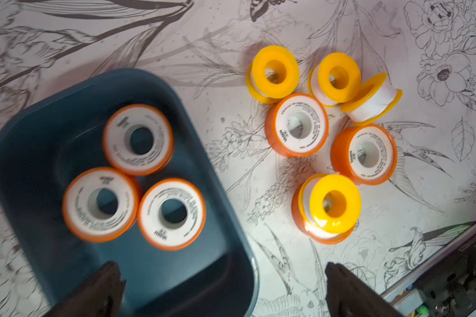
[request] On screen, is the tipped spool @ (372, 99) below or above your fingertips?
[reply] Above
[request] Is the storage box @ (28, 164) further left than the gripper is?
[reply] Yes
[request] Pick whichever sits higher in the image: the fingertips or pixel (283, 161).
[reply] Pixel (283, 161)
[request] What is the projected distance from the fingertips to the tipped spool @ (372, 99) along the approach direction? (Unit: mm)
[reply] Around 172 millimetres
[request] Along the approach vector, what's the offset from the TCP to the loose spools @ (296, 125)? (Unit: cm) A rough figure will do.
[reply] Around 20 centimetres
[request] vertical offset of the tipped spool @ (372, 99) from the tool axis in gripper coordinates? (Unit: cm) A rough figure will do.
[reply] Up: 3 centimetres
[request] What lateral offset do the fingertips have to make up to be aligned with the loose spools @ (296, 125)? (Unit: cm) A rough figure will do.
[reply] Right: 9 centimetres
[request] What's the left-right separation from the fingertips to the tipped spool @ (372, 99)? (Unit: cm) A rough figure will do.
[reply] Right: 16 centimetres
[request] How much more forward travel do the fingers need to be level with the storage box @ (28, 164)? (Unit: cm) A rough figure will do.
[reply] Around 11 centimetres
